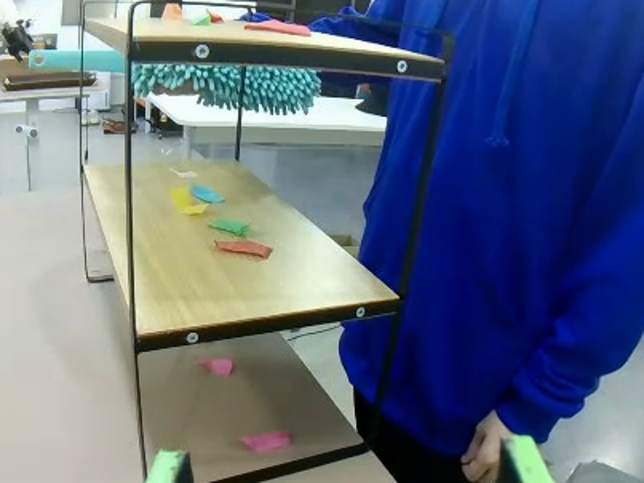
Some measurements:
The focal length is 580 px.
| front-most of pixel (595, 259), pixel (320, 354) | Pixel (595, 259) |
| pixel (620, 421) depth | 74.3 inches |
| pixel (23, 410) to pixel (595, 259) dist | 22.5 inches |
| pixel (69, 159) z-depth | 127.8 inches |
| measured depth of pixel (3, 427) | 18.0 inches |
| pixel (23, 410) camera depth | 19.0 inches |
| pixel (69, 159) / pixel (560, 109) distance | 129.4 inches |
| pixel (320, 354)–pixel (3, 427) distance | 72.5 inches |
